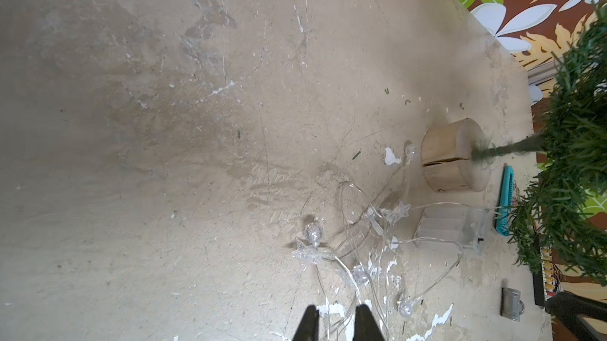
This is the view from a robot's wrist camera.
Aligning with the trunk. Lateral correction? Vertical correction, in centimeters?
22.2 cm right, 0.0 cm up
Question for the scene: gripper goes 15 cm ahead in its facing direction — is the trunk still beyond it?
Yep
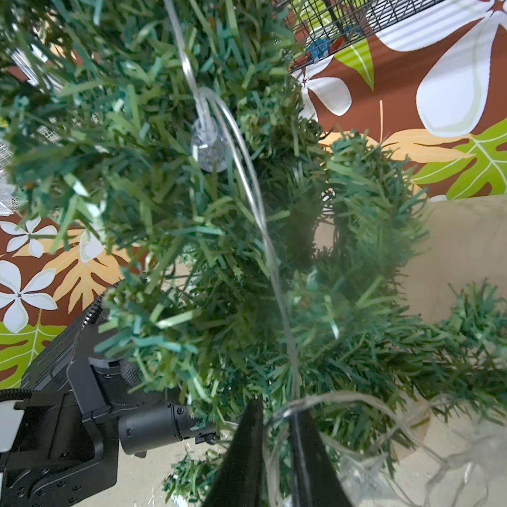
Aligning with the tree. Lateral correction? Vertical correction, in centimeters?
4.7 cm left, 6.9 cm up
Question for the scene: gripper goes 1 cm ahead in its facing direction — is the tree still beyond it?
Yep
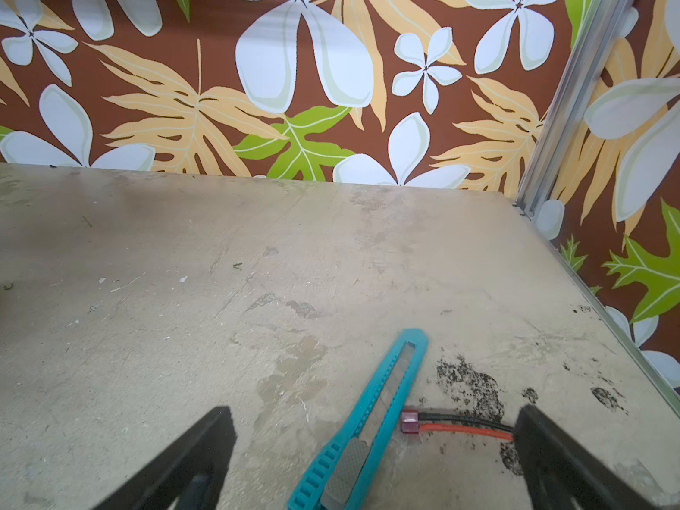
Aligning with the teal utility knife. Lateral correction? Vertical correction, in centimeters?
2.2 cm left, 8.4 cm down
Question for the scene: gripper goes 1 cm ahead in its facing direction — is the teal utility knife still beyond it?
Yep
